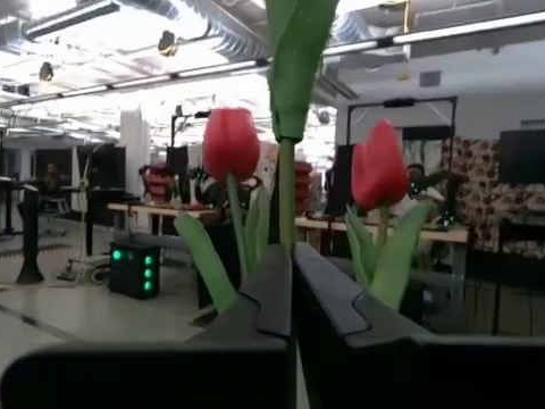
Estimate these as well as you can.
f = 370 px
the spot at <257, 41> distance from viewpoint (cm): 394
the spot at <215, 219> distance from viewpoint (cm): 345
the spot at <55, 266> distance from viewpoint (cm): 401
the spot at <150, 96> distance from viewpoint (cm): 474
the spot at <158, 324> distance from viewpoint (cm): 274
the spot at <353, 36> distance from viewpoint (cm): 370
